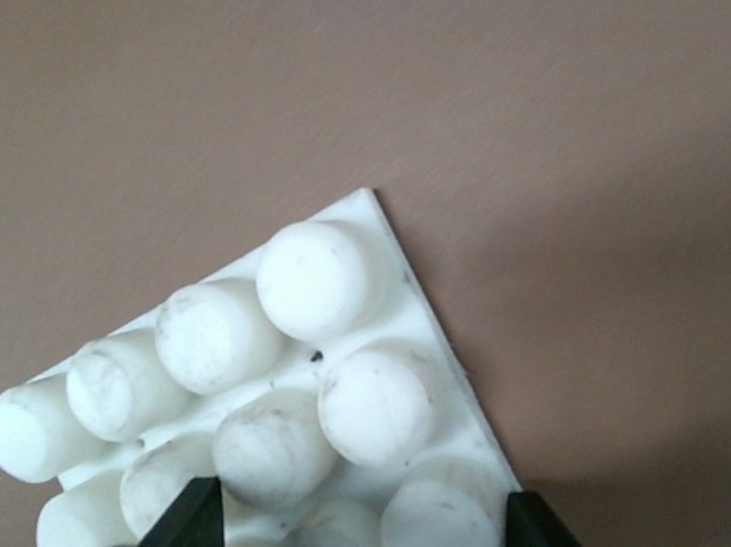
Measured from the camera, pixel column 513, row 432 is 14.9 centimeters away.
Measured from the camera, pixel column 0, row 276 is 20.5 centimeters away.
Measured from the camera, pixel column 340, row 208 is 15.7 centimeters away.
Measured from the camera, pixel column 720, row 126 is 12.6 centimeters away.
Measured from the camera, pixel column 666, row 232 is 13.2 centimeters away.
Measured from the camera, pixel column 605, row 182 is 13.6 centimeters away.
